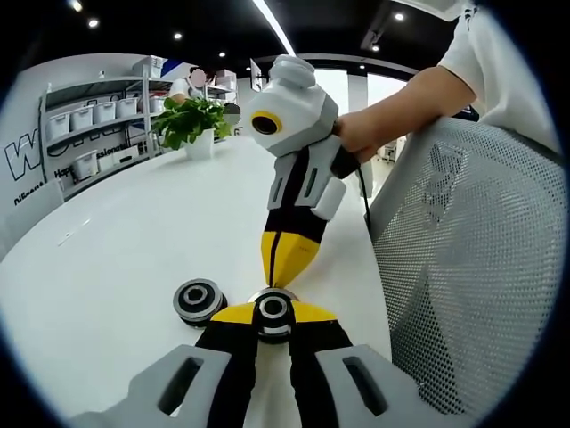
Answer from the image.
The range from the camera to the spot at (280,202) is 17 centimeters.
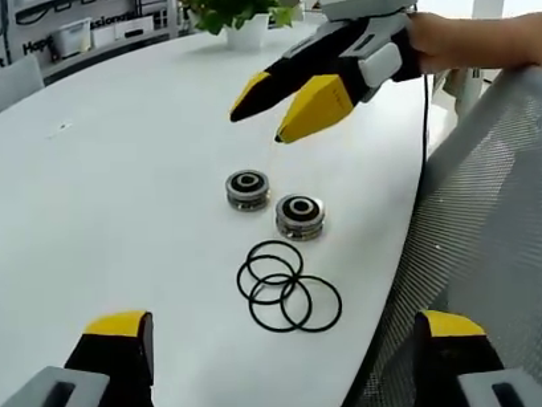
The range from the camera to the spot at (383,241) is 23 centimeters.
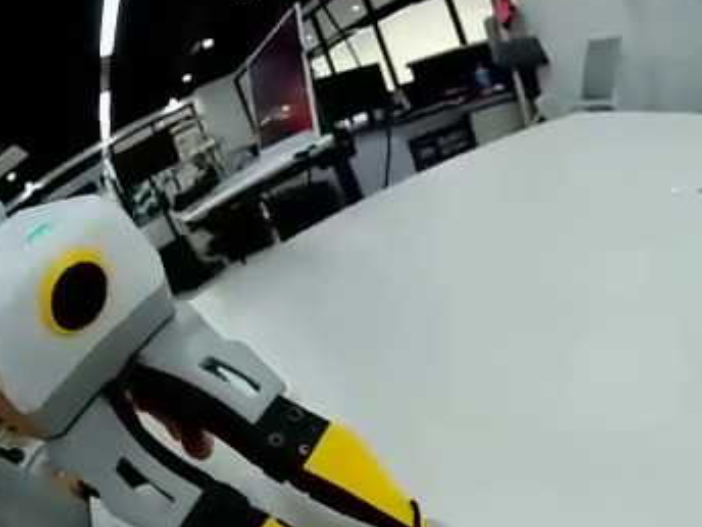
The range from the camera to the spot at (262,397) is 15 centimeters.
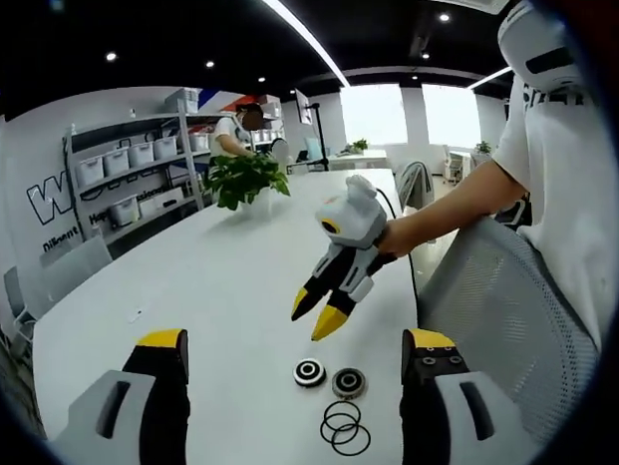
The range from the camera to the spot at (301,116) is 183 centimeters.
